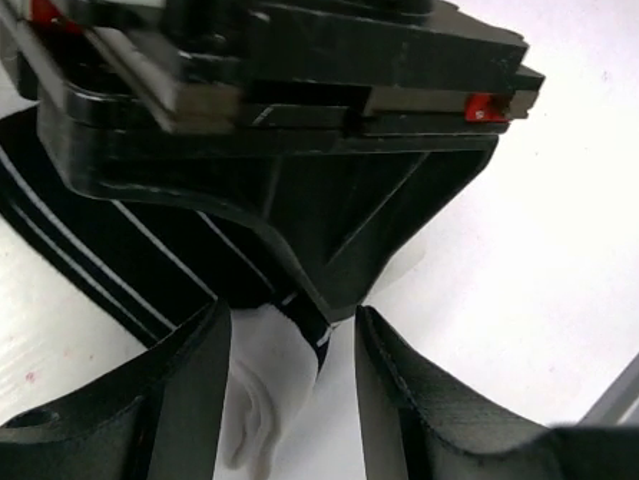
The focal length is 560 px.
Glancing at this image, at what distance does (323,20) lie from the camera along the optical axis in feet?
0.263

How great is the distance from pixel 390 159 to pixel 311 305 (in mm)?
71

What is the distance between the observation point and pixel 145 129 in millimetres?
80

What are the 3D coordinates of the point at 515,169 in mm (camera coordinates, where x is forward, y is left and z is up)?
(247, -86, 31)

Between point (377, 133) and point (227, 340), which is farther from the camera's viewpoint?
point (227, 340)

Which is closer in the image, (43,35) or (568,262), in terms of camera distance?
(43,35)

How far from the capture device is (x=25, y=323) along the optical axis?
0.545 feet

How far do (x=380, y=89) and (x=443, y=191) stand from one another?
0.056 meters

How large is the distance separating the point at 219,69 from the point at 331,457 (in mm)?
166

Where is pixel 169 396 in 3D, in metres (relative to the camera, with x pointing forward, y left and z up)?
(0.089, 0.024, -0.025)

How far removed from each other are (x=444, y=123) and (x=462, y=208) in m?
0.122

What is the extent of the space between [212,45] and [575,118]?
236mm

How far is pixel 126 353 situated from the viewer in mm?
177

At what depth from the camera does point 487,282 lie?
236 mm

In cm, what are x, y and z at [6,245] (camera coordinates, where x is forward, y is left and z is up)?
(16.6, 9.4, -0.2)

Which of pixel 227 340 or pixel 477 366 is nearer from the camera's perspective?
pixel 227 340

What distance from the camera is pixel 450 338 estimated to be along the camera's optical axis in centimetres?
22.7

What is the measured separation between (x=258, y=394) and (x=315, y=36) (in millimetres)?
131

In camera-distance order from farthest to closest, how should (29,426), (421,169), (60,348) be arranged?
(60,348) → (421,169) → (29,426)

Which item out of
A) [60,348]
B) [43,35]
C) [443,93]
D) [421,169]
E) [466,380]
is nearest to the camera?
[43,35]

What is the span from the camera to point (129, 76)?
0.078m

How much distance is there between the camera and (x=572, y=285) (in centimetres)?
25.5

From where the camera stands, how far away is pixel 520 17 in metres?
0.254
